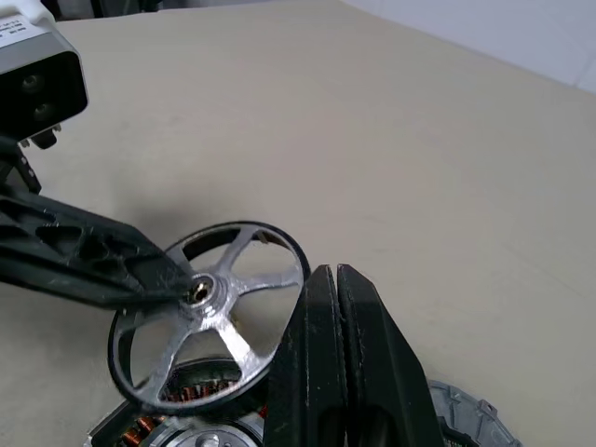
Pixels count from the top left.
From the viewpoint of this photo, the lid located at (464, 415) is 0.139 meters away.
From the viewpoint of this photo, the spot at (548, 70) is 0.509 meters away.
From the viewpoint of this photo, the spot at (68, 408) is 0.143 meters away.
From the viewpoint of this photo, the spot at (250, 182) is 0.272 meters away.
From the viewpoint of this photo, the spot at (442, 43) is 0.616 meters away.
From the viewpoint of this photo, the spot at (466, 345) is 0.178 meters away.
